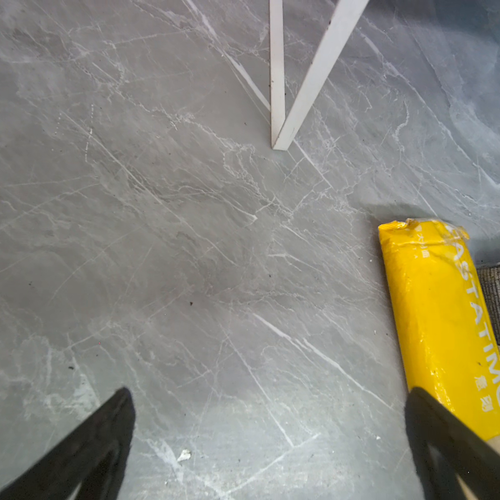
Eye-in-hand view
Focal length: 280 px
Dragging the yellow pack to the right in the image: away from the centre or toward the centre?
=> Away from the centre
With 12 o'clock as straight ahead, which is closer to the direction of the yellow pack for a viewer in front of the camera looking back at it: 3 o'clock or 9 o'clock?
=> 9 o'clock
